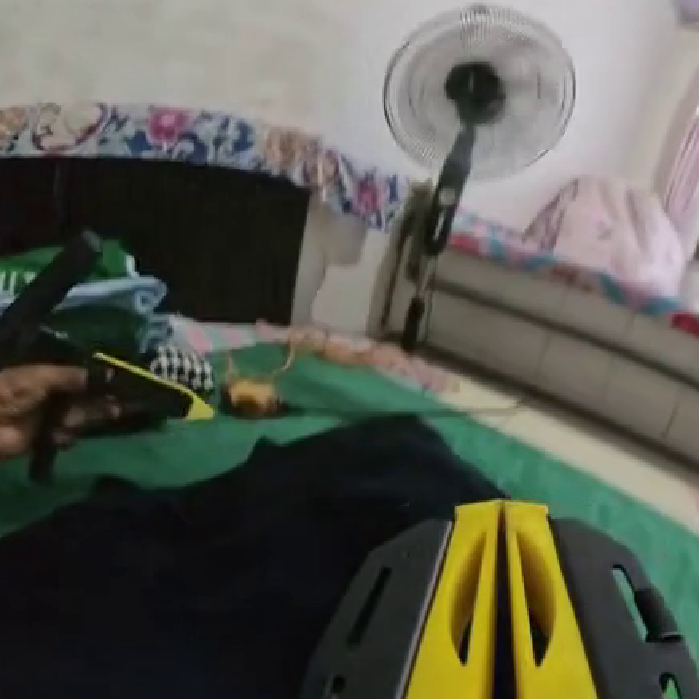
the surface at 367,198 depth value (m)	1.82
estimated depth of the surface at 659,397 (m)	1.29
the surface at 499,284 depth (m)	1.77
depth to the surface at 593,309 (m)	1.49
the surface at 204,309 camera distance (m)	1.51
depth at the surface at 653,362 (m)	1.32
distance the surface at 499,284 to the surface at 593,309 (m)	0.40
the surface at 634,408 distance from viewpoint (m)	1.36
